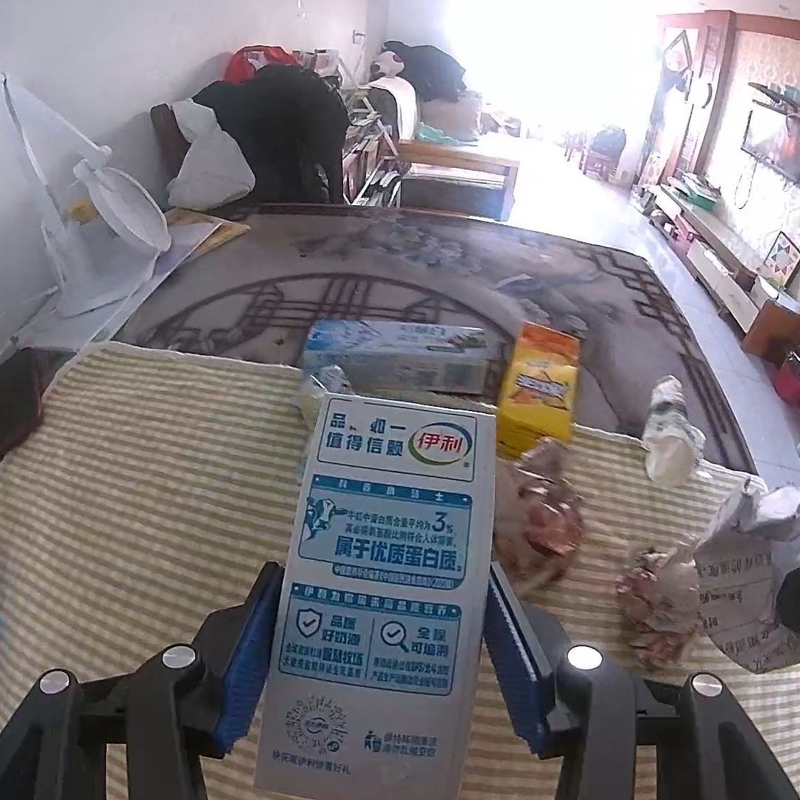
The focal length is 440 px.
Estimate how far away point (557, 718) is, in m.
0.065
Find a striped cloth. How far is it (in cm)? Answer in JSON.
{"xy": [131, 498], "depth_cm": 29.0}
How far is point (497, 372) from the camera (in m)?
0.386
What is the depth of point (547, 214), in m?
2.593
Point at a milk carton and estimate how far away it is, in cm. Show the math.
Position in the image: (382, 590)
Opposite edges: (282, 588), (485, 618)
Size in the image = √((485 − 282)² + (618 − 588)²) = 205 px
Real size ≈ 5.0 cm
Depth = focal length × real size / size in the image = 440 × 5.0 / 205 = 10.7 cm
